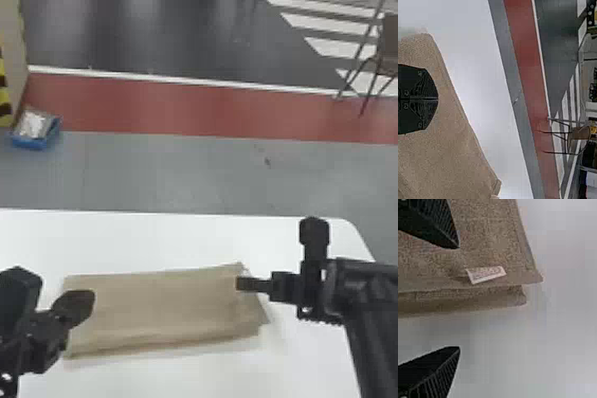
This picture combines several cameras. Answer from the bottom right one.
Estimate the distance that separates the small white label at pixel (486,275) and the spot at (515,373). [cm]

8.9

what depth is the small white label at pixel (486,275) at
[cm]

23.1

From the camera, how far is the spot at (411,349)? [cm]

21.4

